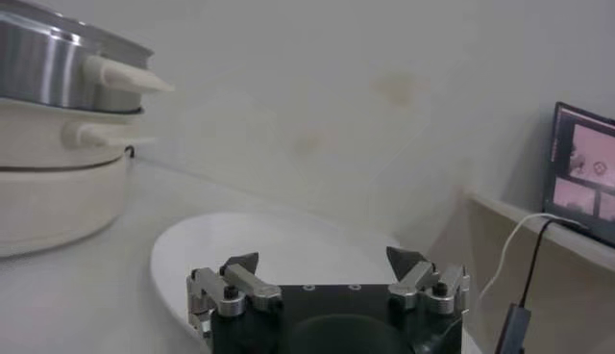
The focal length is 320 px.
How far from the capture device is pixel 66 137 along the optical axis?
28.4 centimetres

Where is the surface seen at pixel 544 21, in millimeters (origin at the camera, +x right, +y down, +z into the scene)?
(493, -338, 658)

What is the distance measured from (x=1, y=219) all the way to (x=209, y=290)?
245 mm

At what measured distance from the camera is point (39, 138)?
270 millimetres

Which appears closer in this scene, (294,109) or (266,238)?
(266,238)

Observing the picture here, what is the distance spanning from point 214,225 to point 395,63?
1.617 feet

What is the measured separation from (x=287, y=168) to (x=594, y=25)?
71.9cm

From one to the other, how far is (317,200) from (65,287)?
50.9 cm

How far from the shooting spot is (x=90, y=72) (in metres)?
0.279

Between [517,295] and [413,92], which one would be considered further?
[413,92]

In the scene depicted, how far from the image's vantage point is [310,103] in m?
0.677

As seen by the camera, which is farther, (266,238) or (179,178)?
(179,178)

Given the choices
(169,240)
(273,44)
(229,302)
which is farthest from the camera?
(273,44)

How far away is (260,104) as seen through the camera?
67.3cm

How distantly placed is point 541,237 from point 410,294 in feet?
1.528

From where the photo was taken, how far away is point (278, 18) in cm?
63.5

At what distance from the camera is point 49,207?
0.297 m

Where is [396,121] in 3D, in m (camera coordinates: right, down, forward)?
(0.190, -0.134, 0.695)

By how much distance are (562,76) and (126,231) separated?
89.0 cm

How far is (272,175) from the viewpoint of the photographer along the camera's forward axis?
711 millimetres

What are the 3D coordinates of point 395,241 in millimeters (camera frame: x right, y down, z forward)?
(194, 133, 717)

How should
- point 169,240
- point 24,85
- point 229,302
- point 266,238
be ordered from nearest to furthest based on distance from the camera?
point 229,302, point 24,85, point 169,240, point 266,238

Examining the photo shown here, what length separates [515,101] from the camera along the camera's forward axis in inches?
27.38
